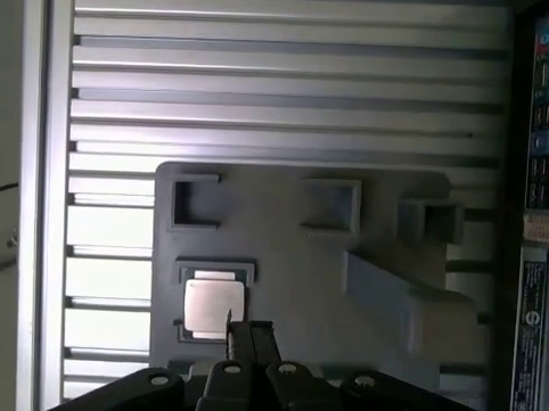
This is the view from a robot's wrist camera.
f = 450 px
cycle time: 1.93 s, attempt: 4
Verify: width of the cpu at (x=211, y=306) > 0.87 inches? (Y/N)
Y.
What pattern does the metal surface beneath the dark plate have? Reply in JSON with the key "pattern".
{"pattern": "parallel horizontal grooves"}
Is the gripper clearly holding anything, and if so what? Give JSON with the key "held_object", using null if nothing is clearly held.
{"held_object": null}
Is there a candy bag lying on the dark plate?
No, there isn't.
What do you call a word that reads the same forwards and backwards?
A palindrome
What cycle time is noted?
The noted cycle time is 1.93 s.
